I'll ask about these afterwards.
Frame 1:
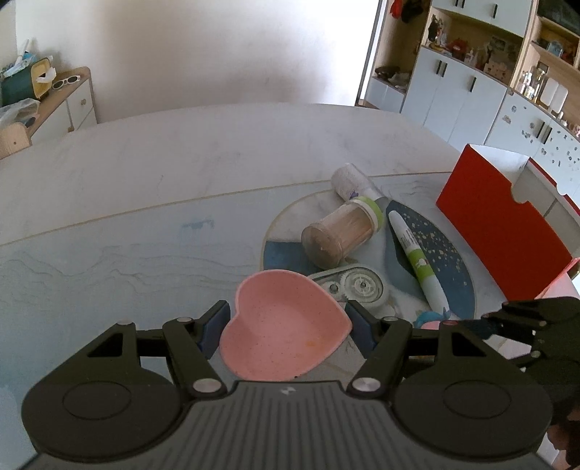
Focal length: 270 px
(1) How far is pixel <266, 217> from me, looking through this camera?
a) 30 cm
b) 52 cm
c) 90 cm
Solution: a)
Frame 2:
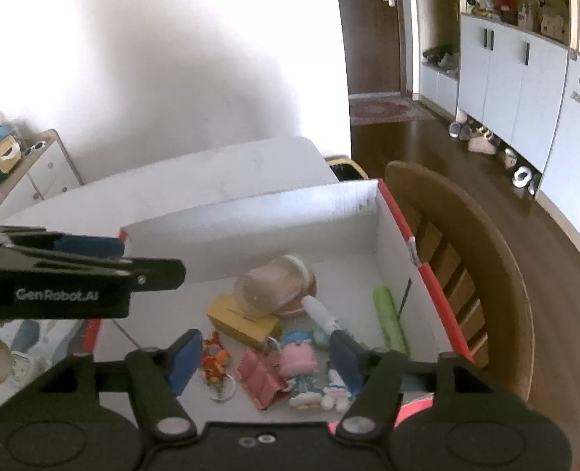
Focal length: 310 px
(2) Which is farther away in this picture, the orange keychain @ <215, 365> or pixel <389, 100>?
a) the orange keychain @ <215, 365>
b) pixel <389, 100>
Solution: b)
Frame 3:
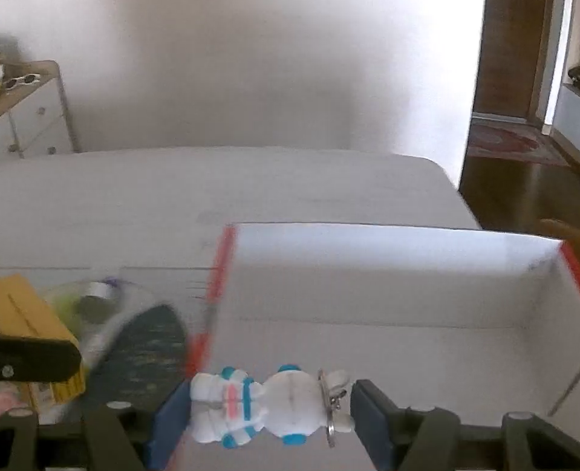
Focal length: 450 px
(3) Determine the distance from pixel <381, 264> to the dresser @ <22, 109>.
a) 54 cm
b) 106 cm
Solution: b)
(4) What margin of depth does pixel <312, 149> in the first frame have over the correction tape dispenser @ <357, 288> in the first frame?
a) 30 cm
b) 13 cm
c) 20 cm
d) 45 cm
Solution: c)
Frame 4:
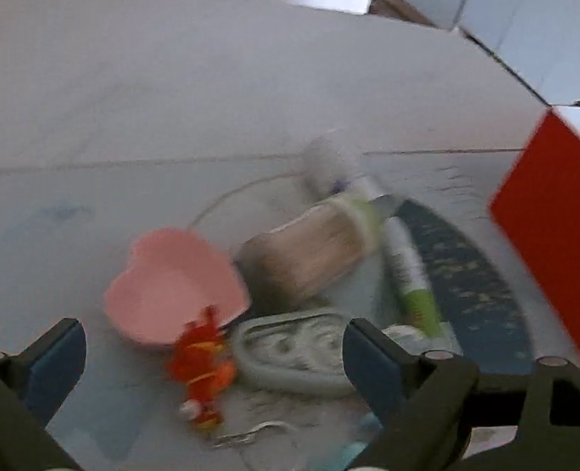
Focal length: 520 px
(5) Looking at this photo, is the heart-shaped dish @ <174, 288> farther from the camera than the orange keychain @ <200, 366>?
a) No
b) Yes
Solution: b)
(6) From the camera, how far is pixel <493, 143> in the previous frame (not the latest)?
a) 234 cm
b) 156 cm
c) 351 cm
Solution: a)
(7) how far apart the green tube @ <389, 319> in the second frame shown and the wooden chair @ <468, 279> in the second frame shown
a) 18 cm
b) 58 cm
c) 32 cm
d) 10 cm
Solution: a)
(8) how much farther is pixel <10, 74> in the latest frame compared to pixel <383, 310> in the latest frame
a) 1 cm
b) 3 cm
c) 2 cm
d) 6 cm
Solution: d)
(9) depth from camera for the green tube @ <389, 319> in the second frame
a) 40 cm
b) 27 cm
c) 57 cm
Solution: b)
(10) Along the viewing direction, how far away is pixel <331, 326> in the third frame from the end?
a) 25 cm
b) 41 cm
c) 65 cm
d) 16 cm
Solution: a)
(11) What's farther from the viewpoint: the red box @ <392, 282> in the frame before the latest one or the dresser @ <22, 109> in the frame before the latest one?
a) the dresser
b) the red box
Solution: a)
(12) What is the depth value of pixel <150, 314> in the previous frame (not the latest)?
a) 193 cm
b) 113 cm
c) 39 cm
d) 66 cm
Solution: c)
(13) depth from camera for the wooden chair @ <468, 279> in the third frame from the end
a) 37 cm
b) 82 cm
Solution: a)
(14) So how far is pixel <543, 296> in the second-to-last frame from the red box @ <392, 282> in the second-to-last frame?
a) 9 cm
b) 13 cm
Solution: b)
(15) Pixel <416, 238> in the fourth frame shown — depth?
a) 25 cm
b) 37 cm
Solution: b)
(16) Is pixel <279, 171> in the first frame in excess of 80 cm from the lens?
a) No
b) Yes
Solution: a)
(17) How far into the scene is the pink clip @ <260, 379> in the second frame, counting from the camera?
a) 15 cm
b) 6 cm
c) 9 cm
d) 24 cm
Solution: d)
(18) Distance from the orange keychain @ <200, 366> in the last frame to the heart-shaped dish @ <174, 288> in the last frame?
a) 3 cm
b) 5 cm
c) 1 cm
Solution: b)
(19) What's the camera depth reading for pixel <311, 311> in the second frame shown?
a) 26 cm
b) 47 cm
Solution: a)
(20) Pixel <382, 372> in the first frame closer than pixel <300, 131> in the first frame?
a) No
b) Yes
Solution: b)
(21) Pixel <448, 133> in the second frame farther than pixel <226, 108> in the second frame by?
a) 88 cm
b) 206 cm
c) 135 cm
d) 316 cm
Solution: a)
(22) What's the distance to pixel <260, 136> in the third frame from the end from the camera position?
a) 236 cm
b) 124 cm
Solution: b)
